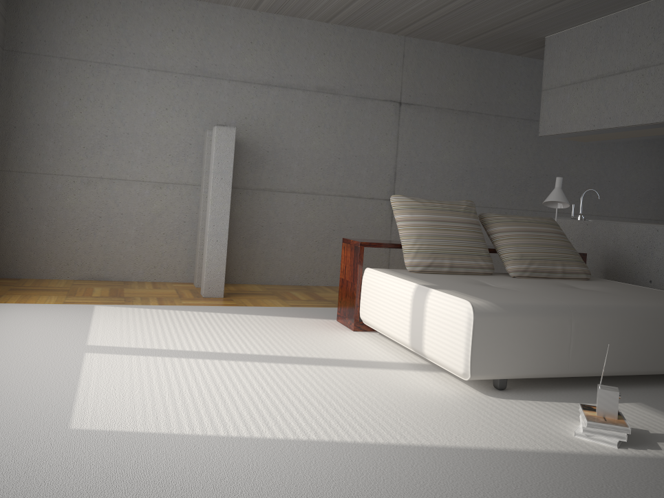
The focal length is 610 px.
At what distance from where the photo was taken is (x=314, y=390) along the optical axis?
336 cm

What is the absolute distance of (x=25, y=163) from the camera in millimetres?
6152

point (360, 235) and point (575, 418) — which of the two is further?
point (360, 235)

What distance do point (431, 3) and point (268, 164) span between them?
8.24 feet

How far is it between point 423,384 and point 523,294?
918 millimetres

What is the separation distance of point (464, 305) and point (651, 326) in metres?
1.29

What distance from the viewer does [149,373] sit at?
343 cm

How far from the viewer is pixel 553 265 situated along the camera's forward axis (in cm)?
500

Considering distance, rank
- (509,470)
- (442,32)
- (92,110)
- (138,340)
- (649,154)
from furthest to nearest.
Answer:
1. (649,154)
2. (442,32)
3. (92,110)
4. (138,340)
5. (509,470)

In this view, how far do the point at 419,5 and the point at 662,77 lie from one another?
244 centimetres

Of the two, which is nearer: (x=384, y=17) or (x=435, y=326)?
(x=435, y=326)

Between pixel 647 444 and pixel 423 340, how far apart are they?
135 cm

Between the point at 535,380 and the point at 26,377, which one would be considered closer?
the point at 26,377

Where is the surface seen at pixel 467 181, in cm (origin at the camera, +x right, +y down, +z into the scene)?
(176, -88, 788)

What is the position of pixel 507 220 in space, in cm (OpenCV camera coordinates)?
(150, -25, 522)

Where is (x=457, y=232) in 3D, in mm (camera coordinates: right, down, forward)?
(1009, -132, 4891)

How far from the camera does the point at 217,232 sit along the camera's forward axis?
593 cm

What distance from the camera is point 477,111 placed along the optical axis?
25.7 feet

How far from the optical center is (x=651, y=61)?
5613 millimetres

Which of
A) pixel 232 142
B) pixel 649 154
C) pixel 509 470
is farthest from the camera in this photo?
pixel 649 154

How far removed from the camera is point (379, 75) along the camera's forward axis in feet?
24.1

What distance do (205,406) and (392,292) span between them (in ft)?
5.75

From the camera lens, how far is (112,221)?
6.49 meters
